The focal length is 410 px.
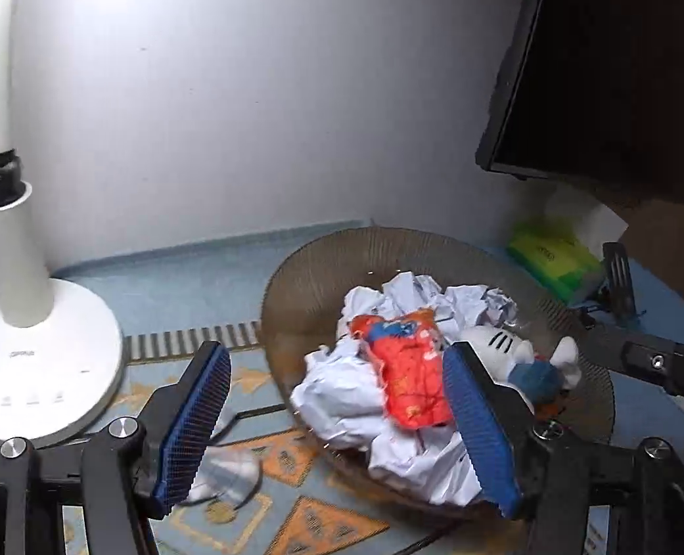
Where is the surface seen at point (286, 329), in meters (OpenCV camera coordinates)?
(-0.039, 0.037, 0.282)

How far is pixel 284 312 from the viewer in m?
0.28

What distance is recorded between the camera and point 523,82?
0.27m

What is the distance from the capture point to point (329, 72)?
312 millimetres

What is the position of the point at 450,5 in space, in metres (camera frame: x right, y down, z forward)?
(0.107, -0.259, 0.314)

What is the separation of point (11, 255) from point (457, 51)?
42.7cm

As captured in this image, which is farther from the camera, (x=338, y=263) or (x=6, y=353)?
(x=338, y=263)

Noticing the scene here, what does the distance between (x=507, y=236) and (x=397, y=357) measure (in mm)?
443

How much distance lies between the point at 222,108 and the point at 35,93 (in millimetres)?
153

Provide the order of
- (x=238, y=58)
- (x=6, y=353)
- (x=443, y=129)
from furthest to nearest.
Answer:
(x=443, y=129), (x=238, y=58), (x=6, y=353)

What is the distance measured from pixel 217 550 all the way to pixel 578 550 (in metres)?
0.20

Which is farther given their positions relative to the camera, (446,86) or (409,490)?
(446,86)

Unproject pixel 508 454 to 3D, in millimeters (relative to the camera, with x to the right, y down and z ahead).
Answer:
(34, 37, 73)

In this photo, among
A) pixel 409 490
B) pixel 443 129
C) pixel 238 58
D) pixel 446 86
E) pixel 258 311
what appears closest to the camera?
pixel 409 490

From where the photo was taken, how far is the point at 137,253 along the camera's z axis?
0.33m

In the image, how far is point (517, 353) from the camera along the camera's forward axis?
241 millimetres

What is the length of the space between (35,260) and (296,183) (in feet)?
0.78

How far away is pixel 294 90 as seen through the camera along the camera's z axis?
310 millimetres

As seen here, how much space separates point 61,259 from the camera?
0.965 ft

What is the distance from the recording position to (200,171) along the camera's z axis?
1.038 ft

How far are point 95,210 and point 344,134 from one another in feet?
0.77

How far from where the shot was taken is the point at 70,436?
197mm

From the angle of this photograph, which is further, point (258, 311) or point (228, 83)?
point (258, 311)
